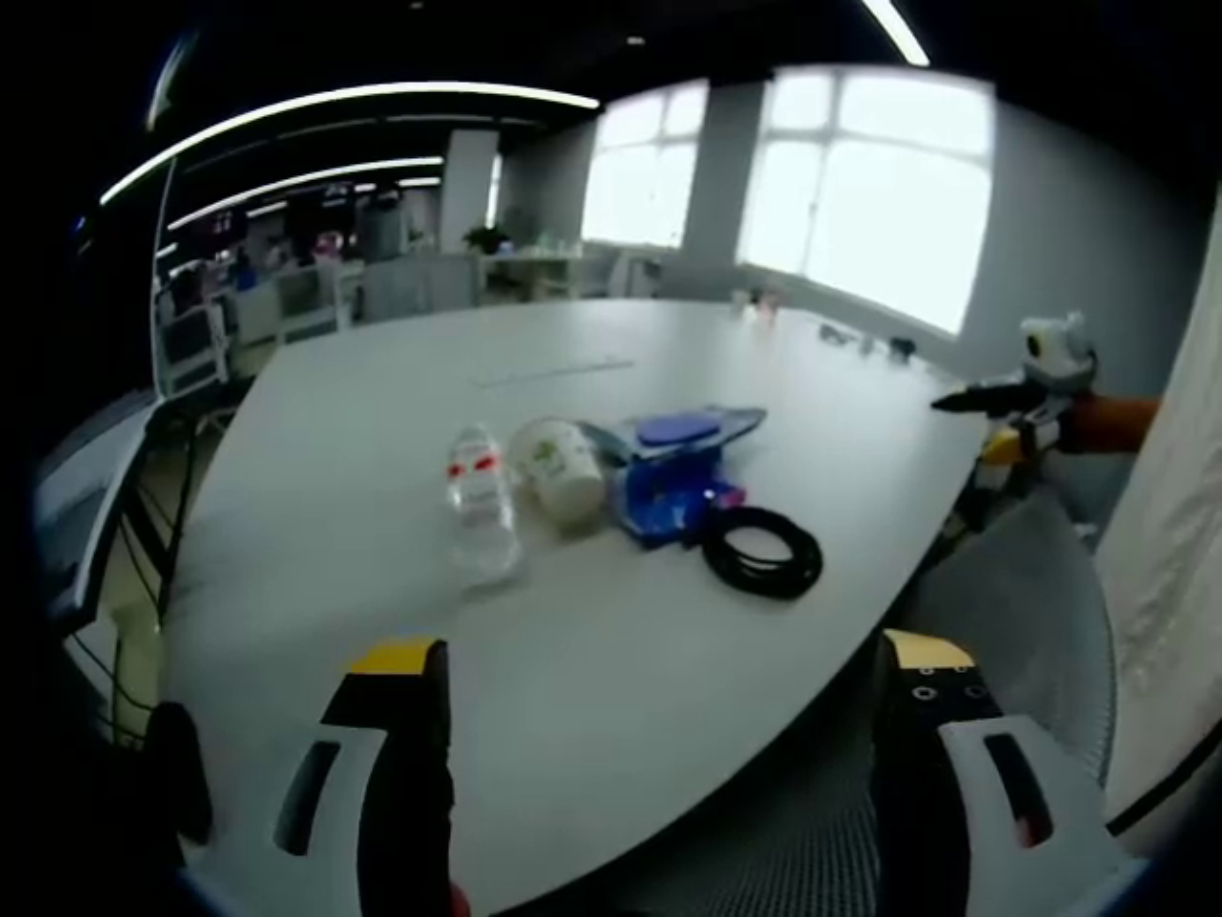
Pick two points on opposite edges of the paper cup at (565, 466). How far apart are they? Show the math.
Actual size ~ 6.0 cm
Endpoints: (532, 489), (591, 449)
Apparent size = sqrt((591 - 532)**2 + (489 - 449)**2) = 71 px
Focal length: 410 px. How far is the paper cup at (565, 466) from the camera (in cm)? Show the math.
Distance from the camera = focal length * actual size / apparent size = 410 * 6.0 / 71 = 34.6 cm
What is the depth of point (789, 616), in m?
0.285
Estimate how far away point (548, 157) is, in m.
4.171
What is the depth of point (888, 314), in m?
2.046
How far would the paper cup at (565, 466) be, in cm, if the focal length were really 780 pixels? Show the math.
Distance from the camera = focal length * actual size / apparent size = 780 * 6.0 / 71 = 65.9 cm
